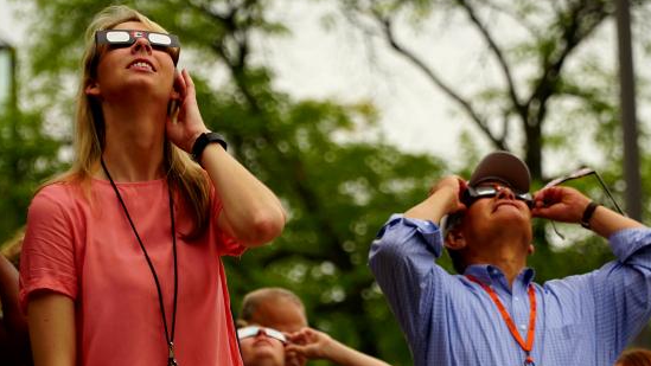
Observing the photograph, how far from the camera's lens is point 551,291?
226 inches

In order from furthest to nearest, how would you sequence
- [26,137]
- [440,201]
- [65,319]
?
[26,137]
[440,201]
[65,319]

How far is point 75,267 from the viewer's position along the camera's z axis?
13.8 feet

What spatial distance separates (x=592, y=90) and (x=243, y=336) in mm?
17159

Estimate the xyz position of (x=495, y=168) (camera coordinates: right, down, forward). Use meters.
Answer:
(0.57, -0.05, 5.86)

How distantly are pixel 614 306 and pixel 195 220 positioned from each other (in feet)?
6.22

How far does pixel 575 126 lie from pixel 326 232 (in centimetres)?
384

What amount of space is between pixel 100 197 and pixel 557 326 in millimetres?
1825

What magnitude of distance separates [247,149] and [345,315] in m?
2.73

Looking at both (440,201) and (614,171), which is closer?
(440,201)

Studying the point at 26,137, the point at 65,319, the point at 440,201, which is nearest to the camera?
the point at 65,319

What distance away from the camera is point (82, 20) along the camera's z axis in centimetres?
2317

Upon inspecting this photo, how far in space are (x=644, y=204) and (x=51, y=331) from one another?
63.8 feet

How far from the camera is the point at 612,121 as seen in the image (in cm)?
2323

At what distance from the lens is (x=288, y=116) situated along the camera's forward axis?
74.6 ft

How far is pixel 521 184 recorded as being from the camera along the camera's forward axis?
585cm

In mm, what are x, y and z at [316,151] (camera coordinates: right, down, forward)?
(-124, -420, 22843)

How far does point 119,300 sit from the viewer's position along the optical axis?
4162 millimetres

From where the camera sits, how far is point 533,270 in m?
5.71

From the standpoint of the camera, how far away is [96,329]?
4146 mm

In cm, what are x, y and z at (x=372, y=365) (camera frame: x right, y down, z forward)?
(18, 70, 661)

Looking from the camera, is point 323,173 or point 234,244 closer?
point 234,244

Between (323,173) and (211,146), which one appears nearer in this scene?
(211,146)
